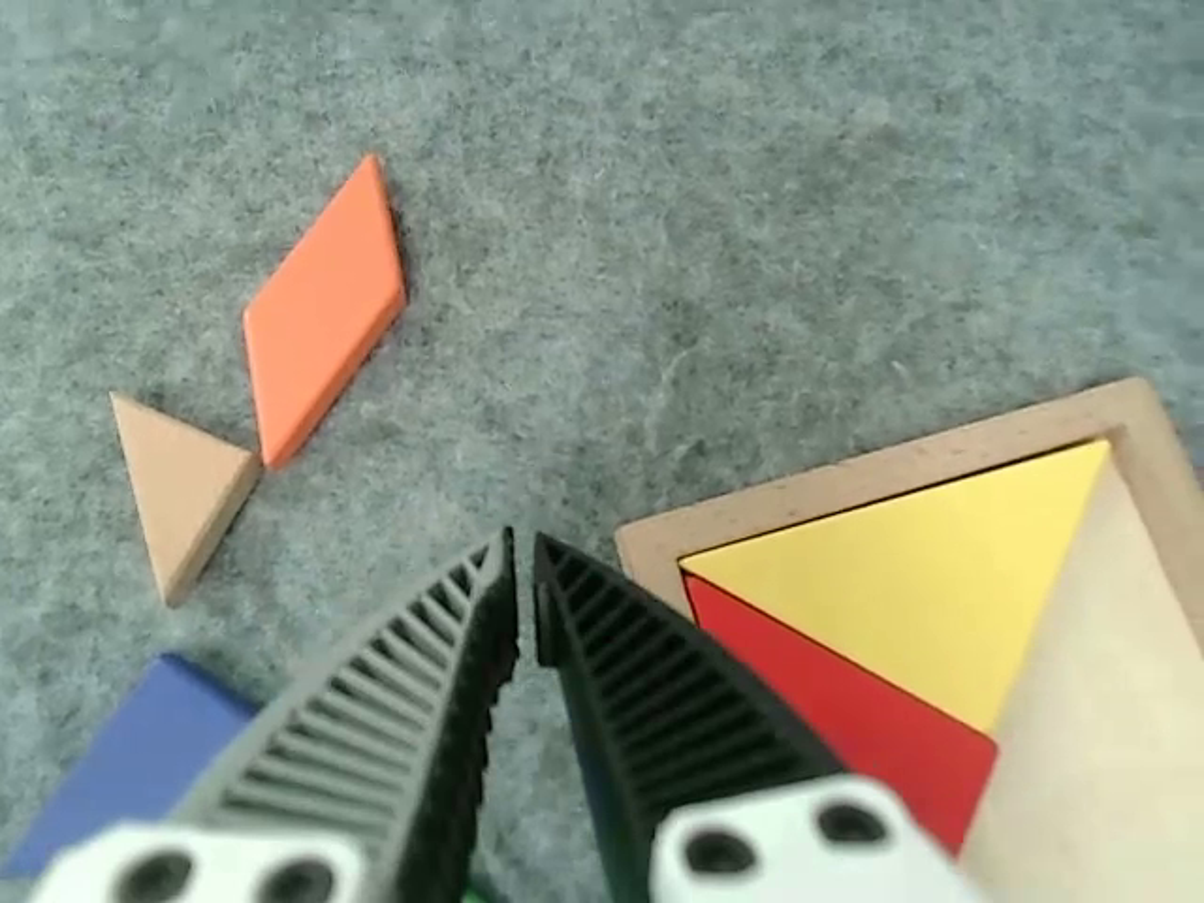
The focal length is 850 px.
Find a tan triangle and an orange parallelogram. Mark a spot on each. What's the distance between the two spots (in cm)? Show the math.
Tan triangle: at (179, 490), depth ≈ 17.0 cm
Orange parallelogram: at (324, 313), depth ≈ 18.0 cm
Difference in the image plane ≈ 4.5 cm
Depth difference = 18.0 - 17.0 = 1.0 cm
Total distance = √(difference in the image plane² + depth difference²) = √(4.5² + 1.0²) = 4.6 cm
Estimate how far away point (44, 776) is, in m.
0.16
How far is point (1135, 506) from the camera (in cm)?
17.0
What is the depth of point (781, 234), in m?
0.19
